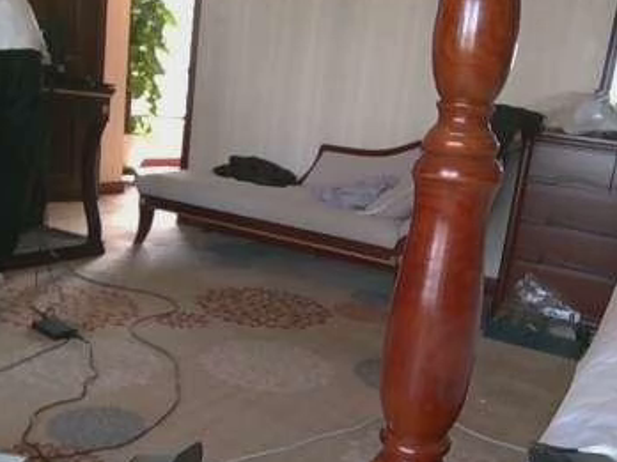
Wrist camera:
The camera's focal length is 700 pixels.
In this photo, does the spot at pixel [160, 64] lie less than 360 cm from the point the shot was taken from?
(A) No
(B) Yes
A
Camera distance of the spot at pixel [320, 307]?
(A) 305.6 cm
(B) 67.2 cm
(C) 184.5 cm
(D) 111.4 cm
A
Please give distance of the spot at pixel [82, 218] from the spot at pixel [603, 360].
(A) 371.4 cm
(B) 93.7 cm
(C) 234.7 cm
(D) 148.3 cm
A
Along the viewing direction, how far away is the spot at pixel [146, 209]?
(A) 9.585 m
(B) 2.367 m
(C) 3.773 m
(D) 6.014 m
C
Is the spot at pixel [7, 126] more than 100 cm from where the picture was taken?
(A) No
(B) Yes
B
